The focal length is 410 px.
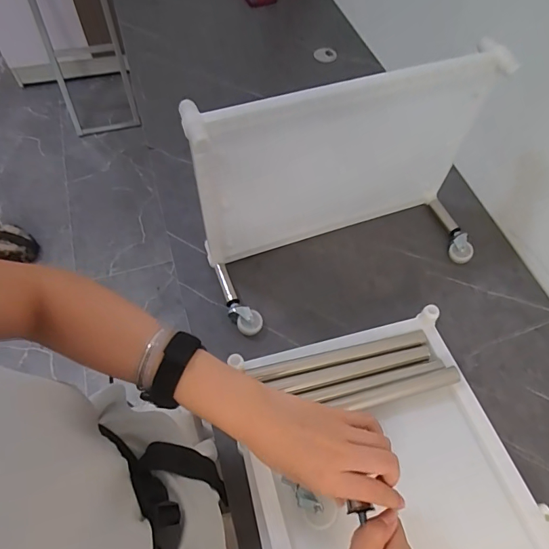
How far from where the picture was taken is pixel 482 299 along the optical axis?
0.696 meters

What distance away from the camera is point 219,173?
0.523m

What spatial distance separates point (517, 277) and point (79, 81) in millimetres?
2074

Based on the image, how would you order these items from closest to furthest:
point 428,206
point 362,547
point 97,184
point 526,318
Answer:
point 362,547
point 526,318
point 428,206
point 97,184

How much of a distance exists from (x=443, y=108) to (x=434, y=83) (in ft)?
0.194

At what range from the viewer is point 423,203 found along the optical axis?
30.56 inches

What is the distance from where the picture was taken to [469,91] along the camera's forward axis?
1.877 feet

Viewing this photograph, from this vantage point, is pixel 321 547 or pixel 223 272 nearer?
pixel 321 547

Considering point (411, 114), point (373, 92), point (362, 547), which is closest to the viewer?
point (362, 547)

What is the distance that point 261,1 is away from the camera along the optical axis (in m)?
1.132

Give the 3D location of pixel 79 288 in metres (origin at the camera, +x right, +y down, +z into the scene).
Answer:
(-0.162, 0.011, 0.340)

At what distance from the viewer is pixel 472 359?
0.645m

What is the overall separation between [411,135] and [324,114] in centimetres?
16.7

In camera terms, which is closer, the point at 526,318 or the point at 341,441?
the point at 341,441

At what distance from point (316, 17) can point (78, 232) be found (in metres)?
1.134

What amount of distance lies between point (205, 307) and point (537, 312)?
55.5cm

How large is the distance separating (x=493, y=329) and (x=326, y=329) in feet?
0.897

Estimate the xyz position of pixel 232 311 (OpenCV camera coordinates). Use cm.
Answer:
(-6.7, 5.8, 64.4)

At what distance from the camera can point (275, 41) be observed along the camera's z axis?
1.148m

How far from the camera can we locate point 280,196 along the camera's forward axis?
0.616 metres

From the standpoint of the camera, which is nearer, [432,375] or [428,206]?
[432,375]

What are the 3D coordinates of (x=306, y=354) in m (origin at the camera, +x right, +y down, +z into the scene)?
(0.043, 0.106, 0.544)

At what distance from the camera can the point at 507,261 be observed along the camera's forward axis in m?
0.717
